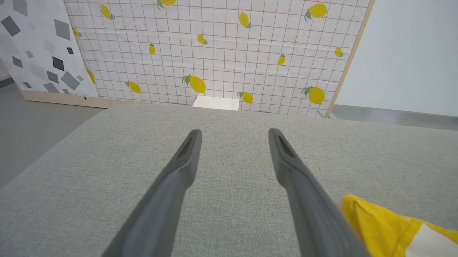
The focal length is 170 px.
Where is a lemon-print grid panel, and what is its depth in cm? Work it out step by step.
Position in the image: (221, 46)
Endpoints: (83, 58), (352, 58)
Size in pixels = 352 - 83 = 269 px
Real size ≈ 129.1 cm
Distance = focal length · real size / size in pixels = 170 · 129.1 / 269 = 81.6 cm
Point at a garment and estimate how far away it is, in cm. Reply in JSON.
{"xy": [372, 221], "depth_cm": 16.1}
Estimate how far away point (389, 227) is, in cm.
15.6
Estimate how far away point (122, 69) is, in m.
0.884
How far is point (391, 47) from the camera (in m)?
0.853
